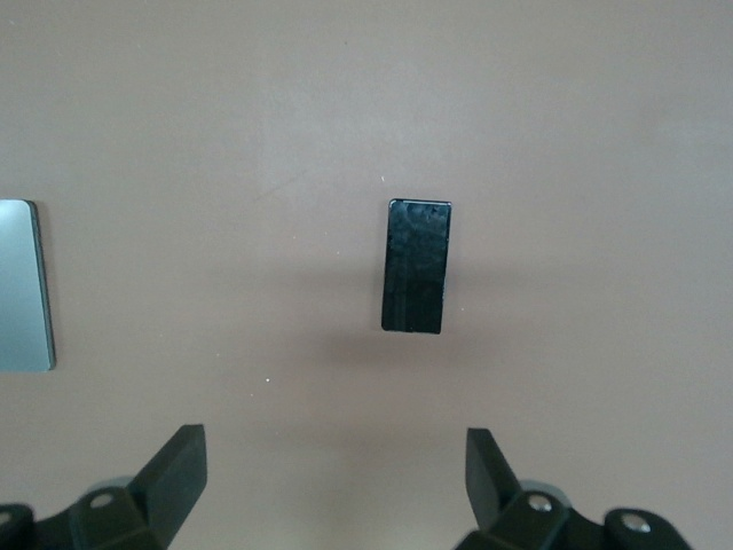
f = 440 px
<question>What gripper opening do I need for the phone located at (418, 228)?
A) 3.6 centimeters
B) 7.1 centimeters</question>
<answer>B</answer>
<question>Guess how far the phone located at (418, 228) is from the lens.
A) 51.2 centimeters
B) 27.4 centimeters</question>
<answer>A</answer>
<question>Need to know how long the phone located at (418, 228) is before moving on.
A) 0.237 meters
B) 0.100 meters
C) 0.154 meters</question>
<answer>C</answer>
